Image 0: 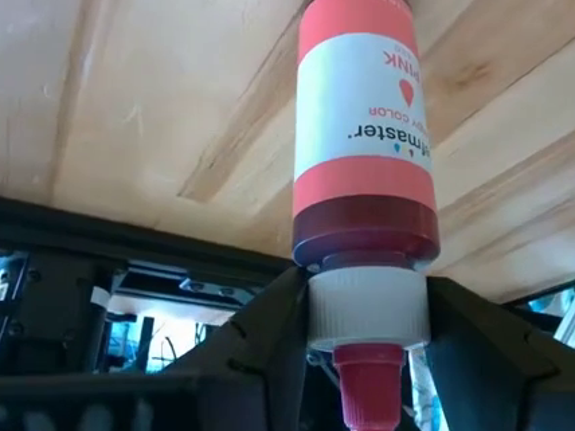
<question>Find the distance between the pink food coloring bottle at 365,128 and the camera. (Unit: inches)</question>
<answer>4 in</answer>
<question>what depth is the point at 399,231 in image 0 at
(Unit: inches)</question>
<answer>4 in</answer>
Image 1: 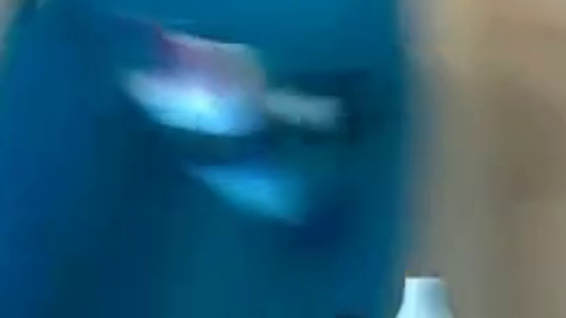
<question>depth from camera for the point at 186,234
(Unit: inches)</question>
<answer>13 in</answer>
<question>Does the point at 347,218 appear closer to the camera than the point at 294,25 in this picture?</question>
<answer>yes</answer>
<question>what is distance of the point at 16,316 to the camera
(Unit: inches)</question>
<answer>12 in</answer>
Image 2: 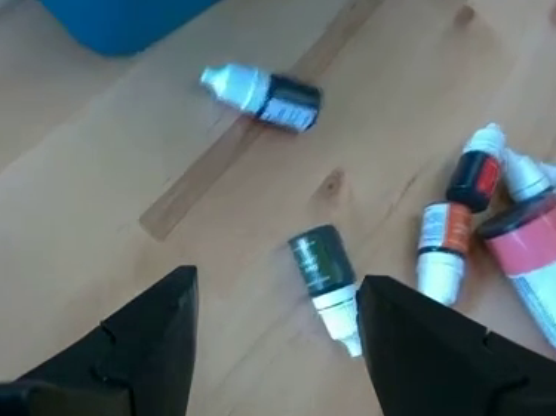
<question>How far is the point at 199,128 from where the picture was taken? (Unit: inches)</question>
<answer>7 in</answer>
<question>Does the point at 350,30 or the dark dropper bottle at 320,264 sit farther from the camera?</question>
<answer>the point at 350,30</answer>
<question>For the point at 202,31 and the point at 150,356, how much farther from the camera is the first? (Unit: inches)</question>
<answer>6 in</answer>
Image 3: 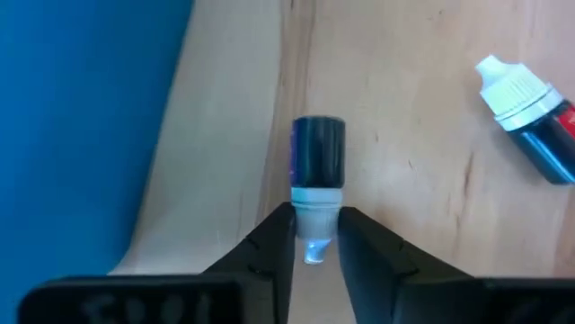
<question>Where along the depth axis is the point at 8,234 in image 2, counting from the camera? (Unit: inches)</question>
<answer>6 in</answer>
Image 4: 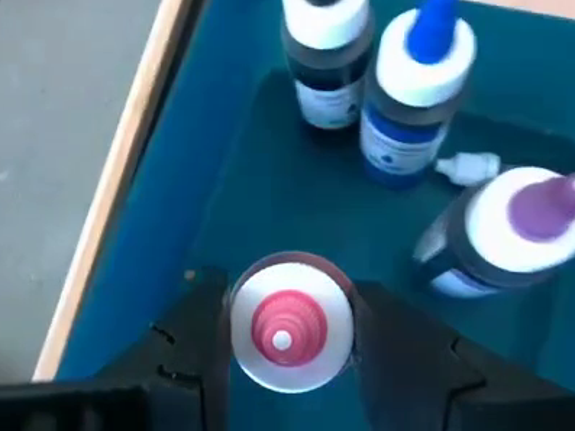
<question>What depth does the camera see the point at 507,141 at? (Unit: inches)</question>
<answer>9 in</answer>
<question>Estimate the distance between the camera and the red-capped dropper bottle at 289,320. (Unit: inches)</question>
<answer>4 in</answer>
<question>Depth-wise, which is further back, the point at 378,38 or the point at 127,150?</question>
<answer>the point at 127,150</answer>
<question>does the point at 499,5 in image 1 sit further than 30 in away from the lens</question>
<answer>no</answer>
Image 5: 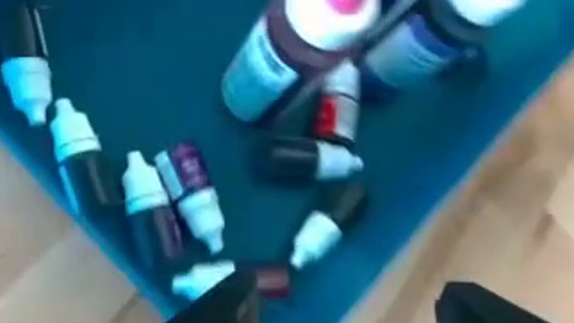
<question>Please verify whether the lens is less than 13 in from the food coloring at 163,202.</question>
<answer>yes</answer>
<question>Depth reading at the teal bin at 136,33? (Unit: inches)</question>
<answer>10 in</answer>
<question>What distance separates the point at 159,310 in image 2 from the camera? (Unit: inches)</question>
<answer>3 in</answer>
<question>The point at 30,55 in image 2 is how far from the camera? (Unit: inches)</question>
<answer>7 in</answer>
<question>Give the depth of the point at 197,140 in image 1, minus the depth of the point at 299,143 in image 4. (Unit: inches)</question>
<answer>4 in</answer>
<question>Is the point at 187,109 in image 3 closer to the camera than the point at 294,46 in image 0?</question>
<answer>yes</answer>
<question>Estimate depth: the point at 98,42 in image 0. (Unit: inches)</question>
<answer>6 in</answer>
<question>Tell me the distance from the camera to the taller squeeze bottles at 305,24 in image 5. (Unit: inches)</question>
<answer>8 in</answer>
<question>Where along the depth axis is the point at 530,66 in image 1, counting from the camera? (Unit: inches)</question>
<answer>12 in</answer>
